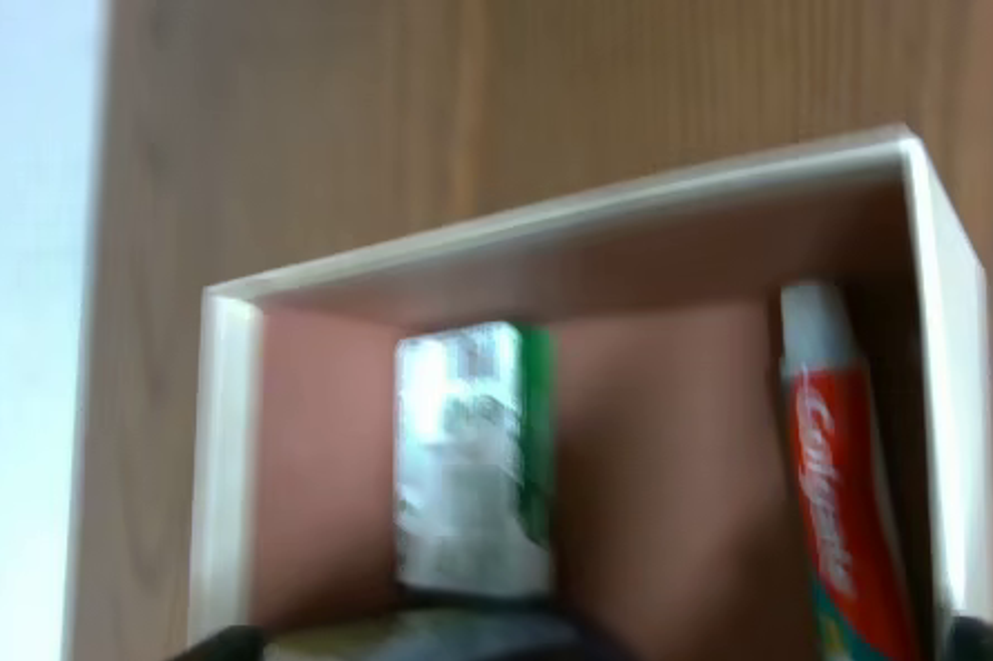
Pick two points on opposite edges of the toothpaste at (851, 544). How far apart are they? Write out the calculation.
Real span ≈ 1.9 cm
Edge pixels: (810, 551), (894, 538)
Span in pixels = √((894 − 810)² + (551 − 538)²) = 85 px
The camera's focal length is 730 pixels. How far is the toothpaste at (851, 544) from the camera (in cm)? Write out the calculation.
Depth = focal length × real span ÷ span in pixels = 730 × 1.9 ÷ 85 = 16.3 cm
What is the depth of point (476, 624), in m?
0.205
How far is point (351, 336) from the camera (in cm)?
24.1
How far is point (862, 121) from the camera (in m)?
0.200
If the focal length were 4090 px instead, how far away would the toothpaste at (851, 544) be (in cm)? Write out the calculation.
Depth = focal length × real span ÷ span in pixels = 4090 × 1.9 ÷ 85 = 91.4 cm
